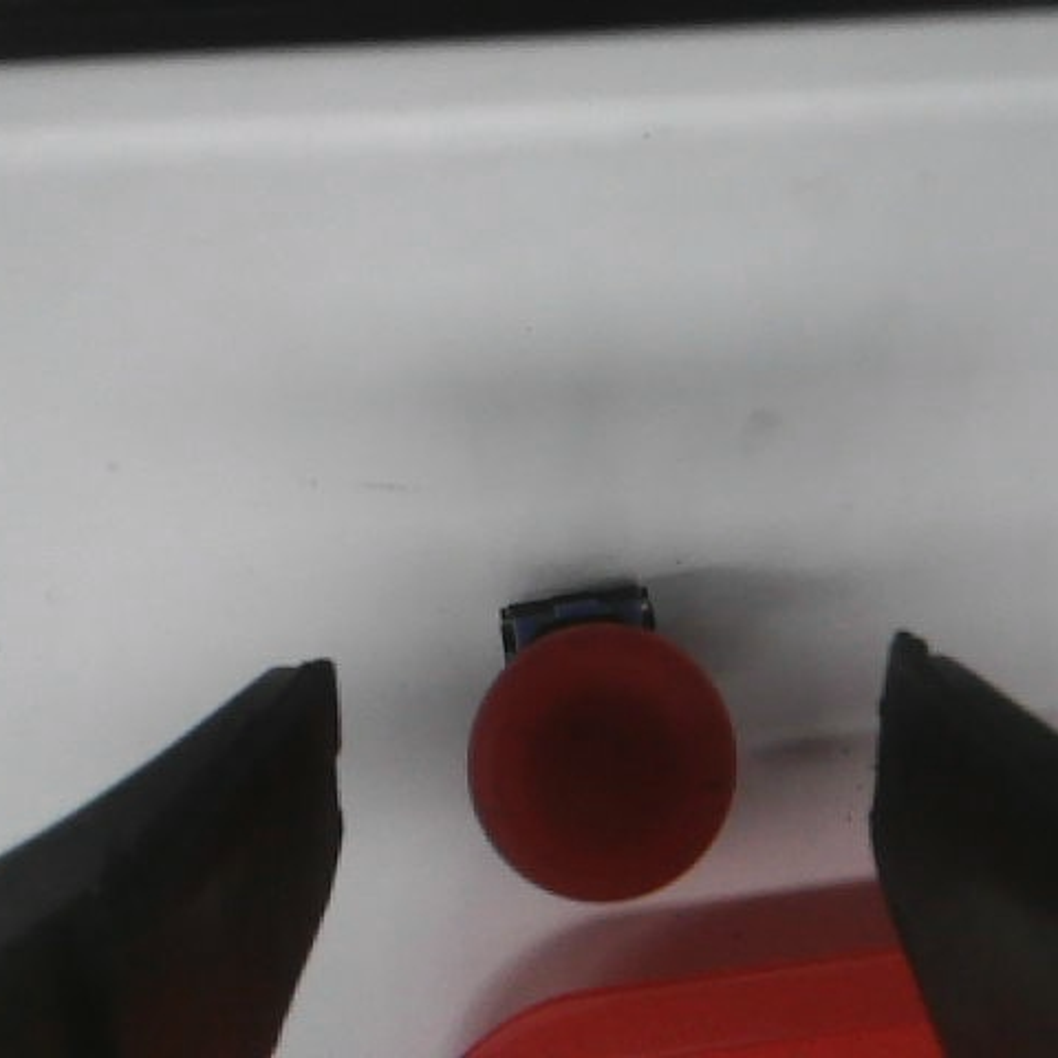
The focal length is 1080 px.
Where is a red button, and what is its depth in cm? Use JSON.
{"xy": [602, 765], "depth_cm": 15.9}
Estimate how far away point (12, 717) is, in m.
0.224
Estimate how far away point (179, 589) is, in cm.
22.8
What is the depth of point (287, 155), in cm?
23.4
